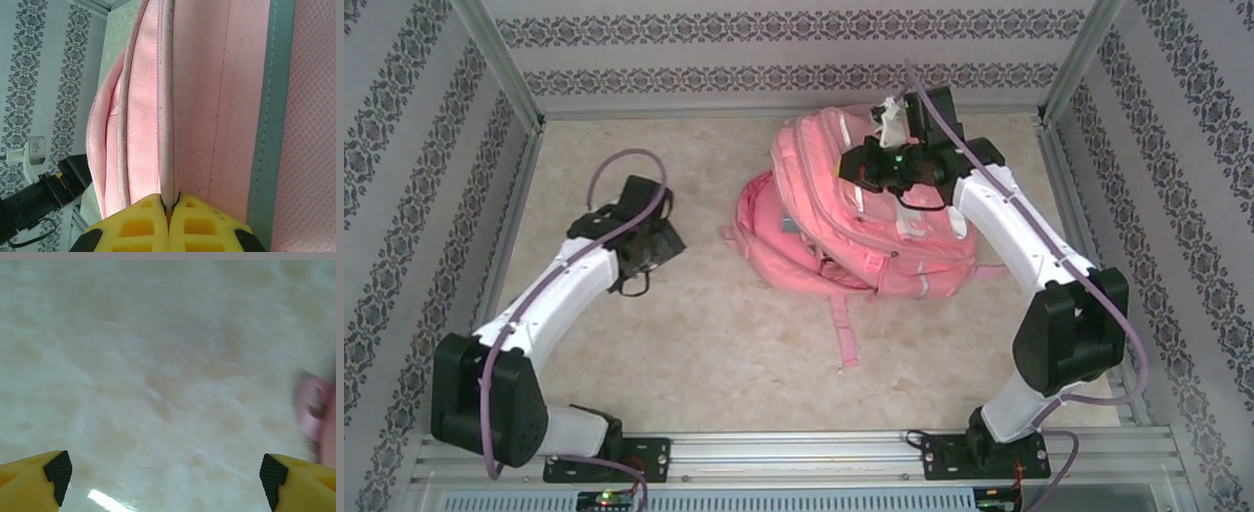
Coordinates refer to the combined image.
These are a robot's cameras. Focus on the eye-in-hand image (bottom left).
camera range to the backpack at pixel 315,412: 226 millimeters
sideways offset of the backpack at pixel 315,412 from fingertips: right: 165 millimeters
